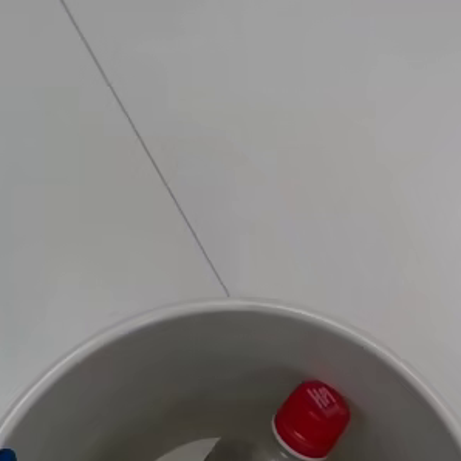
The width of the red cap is 31mm.
